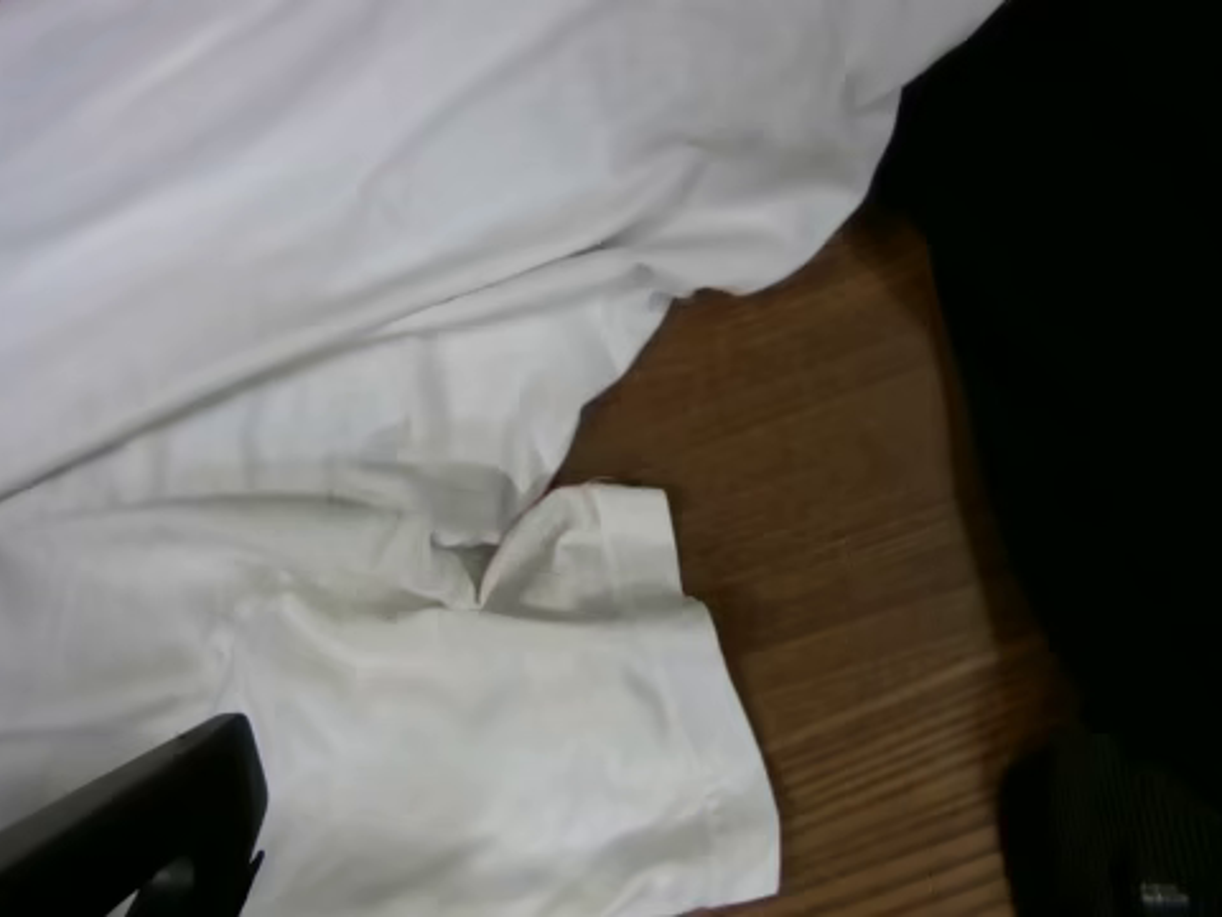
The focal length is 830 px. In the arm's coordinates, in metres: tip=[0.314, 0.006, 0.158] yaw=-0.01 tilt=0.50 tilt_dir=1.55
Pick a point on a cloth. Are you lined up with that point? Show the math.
Cloth: at (288, 240)
Spot straight below the gripper: (675, 602)
Error right in the image ≈ -0.128 m
Error up in the image ≈ 0.118 m
Image right, in the arm's axes = (cos(yaw), sin(yaw)) = (cos(-0.01), sin(-0.01)) = (1.000, -0.010)
Image up, in the arm's axes = (-sin(yaw), cos(yaw)) = (0.010, 1.000)
Move = error right · image right + error up · image up = -0.128 · (1.000, -0.010) + 0.118 · (0.010, 1.000) = (-0.127, 0.119) m
New position = tip + move = (0.314, 0.006) + (-0.127, 0.119) = (0.187, 0.125) m
Length of the move = √((-0.127)² + 0.119²) = 0.174 m
Lined up (within 0.02 m)? 0.174 ≥ 0.02, so no
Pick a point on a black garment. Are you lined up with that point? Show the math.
Black garment: at (1195, 189)
Spot straight below the gripper: (675, 602)
Error right in the image ≈ 0.169 m
Error up in the image ≈ 0.134 m
Image right, in the arm's axes = (cos(yaw), sin(yaw)) = (cos(-0.01), sin(-0.01)) = (1.000, -0.010)
Image up, in the arm's axes = (-sin(yaw), cos(yaw)) = (0.010, 1.000)
Move = error right · image right + error up · image up = 0.169 · (1.000, -0.010) + 0.134 · (0.010, 1.000) = (0.170, 0.132) m
New position = tip + move = (0.314, 0.006) + (0.170, 0.132) = (0.484, 0.138) m
Length of the move = √(0.170² + 0.132²) = 0.215 m
Lined up (within 0.02 m)? 0.215 ≥ 0.02, so no
